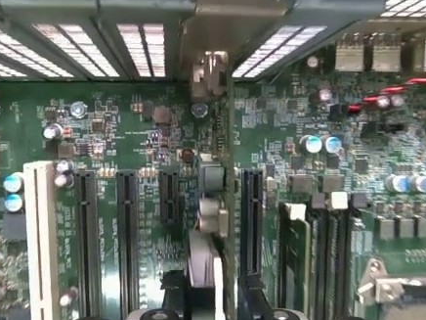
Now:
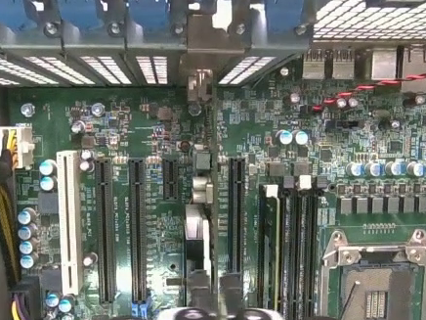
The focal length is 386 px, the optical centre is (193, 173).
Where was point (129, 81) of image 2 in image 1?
[116, 73]
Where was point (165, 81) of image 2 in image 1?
[163, 73]
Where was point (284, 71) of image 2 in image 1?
[312, 62]
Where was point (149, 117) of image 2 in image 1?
[143, 120]
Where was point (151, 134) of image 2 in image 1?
[146, 141]
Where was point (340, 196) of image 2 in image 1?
[378, 216]
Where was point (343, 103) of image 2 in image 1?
[385, 101]
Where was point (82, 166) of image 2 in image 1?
[58, 181]
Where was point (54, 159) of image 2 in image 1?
[22, 172]
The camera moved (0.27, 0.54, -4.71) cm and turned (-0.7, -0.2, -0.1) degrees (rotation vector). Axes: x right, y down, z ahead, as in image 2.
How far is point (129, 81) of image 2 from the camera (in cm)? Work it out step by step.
Match in image 1: (116, 73)
Lens distortion: small
Corrected for the turn = (116, 73) rotated by (0.7, 0.2, 0.1) degrees = (117, 68)
Shift in y = 68 - 81 = -13 px
Pixels from centre = 68 - 173 = -105 px
Depth = (focal length * move down - pixels from centre * move ahead) / shift = (386 * 0.54 - (-105) * (-4.71)) / (-13) = (208.44 - 494.55) / (-13) = -286.11 / (-13) = 22.0 cm
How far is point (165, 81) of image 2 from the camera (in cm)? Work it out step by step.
Match in image 1: (163, 73)
Lens distortion: small
Corrected for the turn = (163, 73) rotated by (0.7, 0.2, 0.1) degrees = (164, 68)
Shift in y = 68 - 81 = -13 px
Pixels from centre = 68 - 173 = -105 px
Depth = (focal length * move down - pixels from centre * move ahead) / shift = (386 * 0.54 - (-105) * (-4.71)) / (-13) = (208.44 - 494.55) / (-13) = -286.11 / (-13) = 22.0 cm
